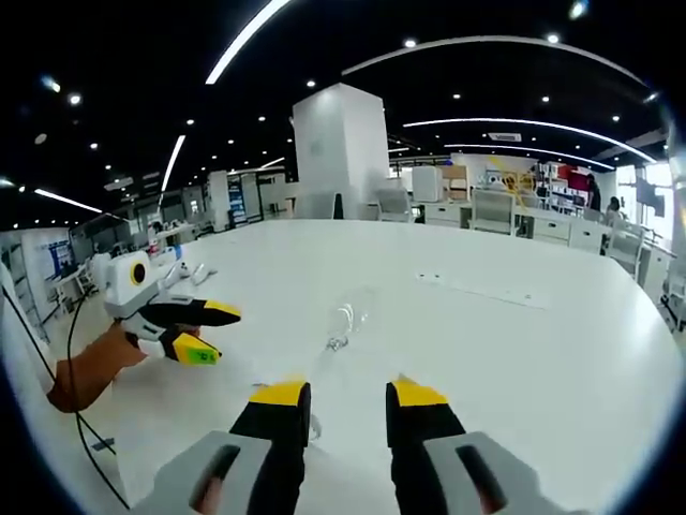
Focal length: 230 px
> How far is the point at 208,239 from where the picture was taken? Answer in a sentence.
The picture puts the point at 208,239 at a depth of 1320 mm.
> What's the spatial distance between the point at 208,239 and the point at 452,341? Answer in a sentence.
The Euclidean distance from the point at 208,239 to the point at 452,341 measures 1531 mm.
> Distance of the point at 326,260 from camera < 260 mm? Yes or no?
no
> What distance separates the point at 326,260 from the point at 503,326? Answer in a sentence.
Going straight from the point at 326,260 to the point at 503,326 covers 484 mm.
